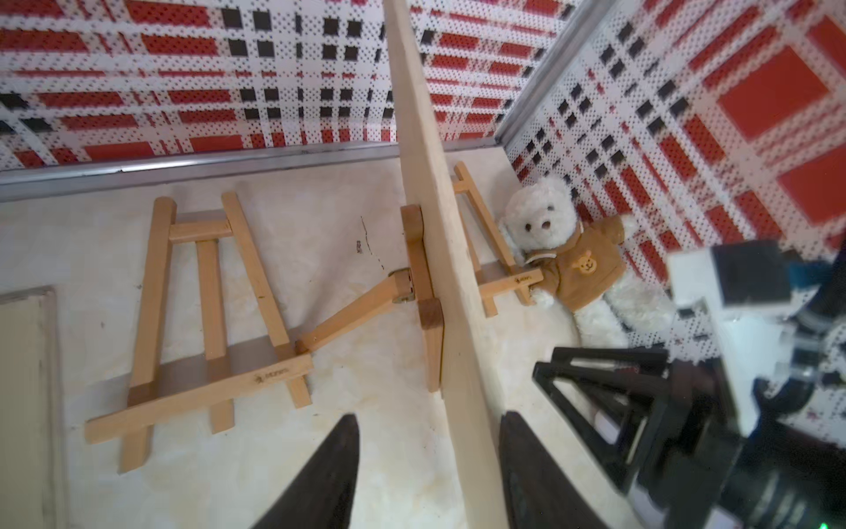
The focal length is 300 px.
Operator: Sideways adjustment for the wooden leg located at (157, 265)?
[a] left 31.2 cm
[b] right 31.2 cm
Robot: a
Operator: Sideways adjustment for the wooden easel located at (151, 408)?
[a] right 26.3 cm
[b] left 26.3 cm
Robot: b
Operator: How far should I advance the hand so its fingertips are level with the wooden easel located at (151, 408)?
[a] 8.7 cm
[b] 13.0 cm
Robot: b
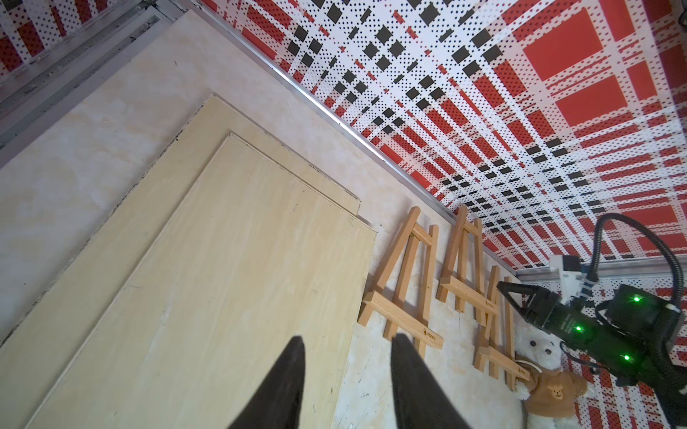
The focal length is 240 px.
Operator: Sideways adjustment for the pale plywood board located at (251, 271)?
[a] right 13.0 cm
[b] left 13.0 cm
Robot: b
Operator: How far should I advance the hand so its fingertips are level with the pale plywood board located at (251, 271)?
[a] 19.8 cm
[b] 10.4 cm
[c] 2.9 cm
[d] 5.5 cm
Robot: a
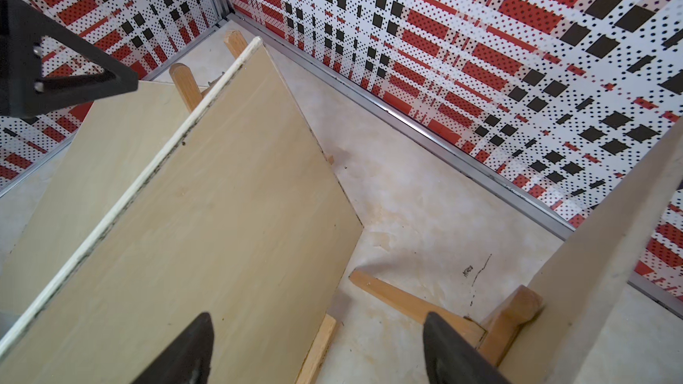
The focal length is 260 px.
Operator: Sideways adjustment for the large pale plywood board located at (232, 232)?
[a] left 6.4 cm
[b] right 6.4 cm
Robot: a
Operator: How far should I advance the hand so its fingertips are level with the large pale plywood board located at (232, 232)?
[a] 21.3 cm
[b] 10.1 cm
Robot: b
